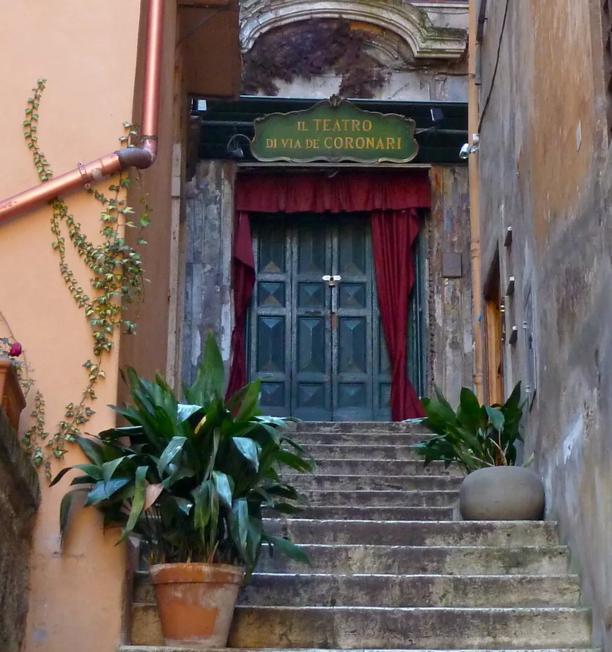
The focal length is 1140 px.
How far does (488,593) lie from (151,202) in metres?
2.39

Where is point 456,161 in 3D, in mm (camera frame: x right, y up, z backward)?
(1400, 1523, -10562)

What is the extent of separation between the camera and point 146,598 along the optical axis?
14.7 ft

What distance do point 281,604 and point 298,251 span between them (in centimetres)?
632

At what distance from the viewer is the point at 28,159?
4.82m

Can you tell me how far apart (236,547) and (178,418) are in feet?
1.71

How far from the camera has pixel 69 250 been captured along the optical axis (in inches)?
184

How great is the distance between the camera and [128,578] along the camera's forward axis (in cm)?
434

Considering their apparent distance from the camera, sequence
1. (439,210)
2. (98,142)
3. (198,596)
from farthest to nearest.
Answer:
(439,210), (98,142), (198,596)

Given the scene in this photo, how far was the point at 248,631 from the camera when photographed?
4301 millimetres

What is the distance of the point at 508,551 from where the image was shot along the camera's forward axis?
492 centimetres

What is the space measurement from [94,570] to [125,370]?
853 millimetres

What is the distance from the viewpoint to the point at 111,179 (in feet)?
15.7

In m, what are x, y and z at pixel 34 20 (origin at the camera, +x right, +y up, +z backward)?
(-1.20, 1.35, -5.04)

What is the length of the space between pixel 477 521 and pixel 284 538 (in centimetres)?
94

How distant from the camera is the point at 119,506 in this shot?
14.0 feet

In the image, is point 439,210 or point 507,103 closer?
point 507,103

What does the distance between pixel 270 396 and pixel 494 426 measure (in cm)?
465

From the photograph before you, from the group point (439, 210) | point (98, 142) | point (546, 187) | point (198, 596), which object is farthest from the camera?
point (439, 210)

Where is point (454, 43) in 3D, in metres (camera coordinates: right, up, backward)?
(1.42, 2.69, -10.84)

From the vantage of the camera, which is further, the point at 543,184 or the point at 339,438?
the point at 339,438

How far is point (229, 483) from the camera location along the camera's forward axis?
4098 mm
